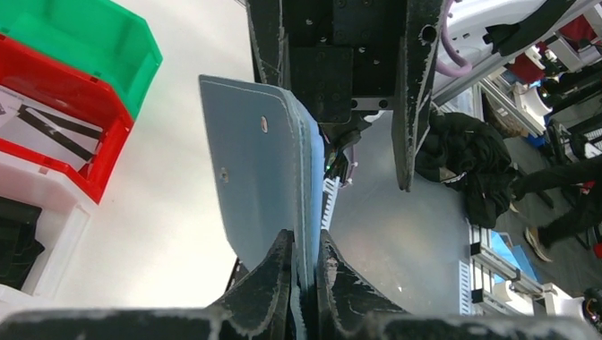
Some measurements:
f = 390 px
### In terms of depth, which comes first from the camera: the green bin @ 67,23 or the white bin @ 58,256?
white bin

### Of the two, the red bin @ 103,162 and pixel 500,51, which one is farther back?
pixel 500,51

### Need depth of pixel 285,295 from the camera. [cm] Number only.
8.5

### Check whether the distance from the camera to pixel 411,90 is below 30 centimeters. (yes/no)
Yes.

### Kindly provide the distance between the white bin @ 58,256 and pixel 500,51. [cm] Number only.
56.2

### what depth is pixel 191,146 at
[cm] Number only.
56.0

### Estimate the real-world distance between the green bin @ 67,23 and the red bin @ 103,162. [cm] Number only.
21.3

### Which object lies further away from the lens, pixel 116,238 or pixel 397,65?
pixel 116,238

